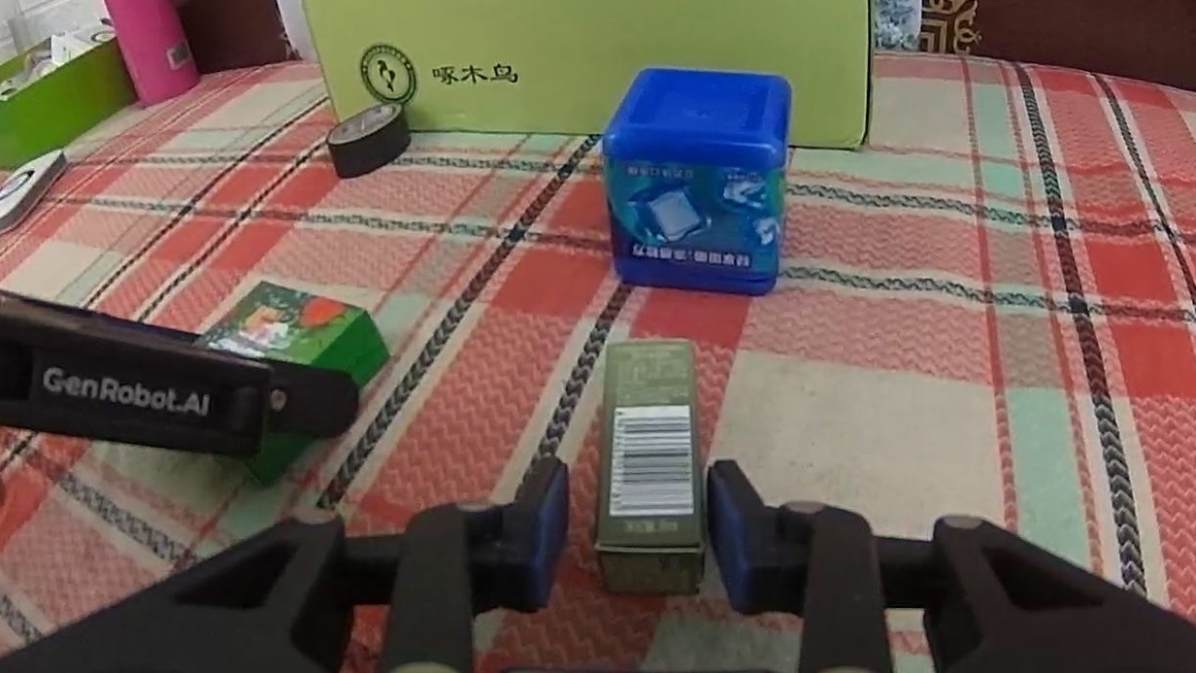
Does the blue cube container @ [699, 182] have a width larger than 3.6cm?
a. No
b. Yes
b.

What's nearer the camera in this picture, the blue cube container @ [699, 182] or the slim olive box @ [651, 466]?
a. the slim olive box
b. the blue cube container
a.

